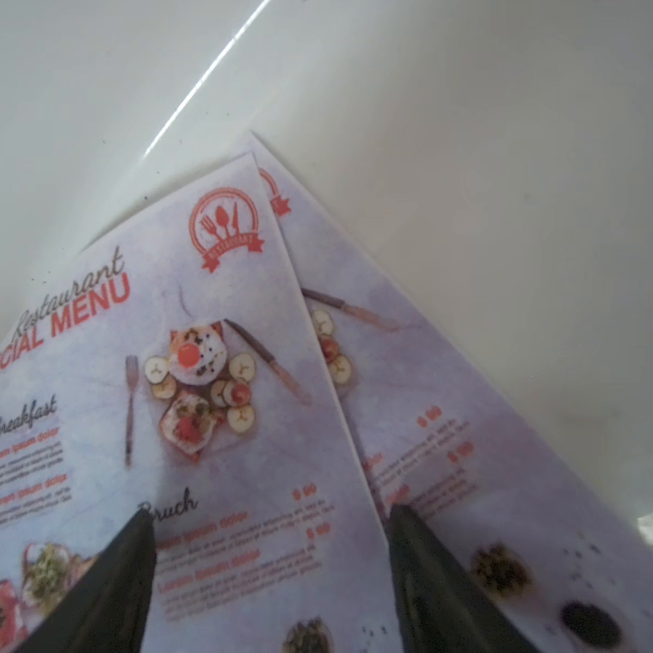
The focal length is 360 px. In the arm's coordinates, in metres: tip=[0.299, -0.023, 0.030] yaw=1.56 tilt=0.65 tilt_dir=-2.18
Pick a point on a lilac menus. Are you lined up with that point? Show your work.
Lilac menus: at (226, 395)
Going straight down, the gripper lands at: (295, 533)
Error right in the picture ~ -0.020 m
Error up in the picture ~ 0.032 m
Picture right, in the arm's axes = (cos(yaw), sin(yaw)) = (cos(1.56), sin(1.56)) = (0.011, 1.000)
Picture up, in the arm's axes = (-sin(yaw), cos(yaw)) = (-1.000, 0.011)
Move = error right * picture right + error up * picture up = -0.020 * (0.011, 1.000) + 0.032 * (-1.000, 0.011) = (-0.032, -0.020) m
New position = tip + move = (0.299, -0.023) + (-0.032, -0.020) = (0.267, -0.043) m
Distance to move = sqrt((-0.032)**2 + (-0.020)**2) = 0.038 m
Lined up (within 0.02 m)? 0.038 >= 0.02, so no
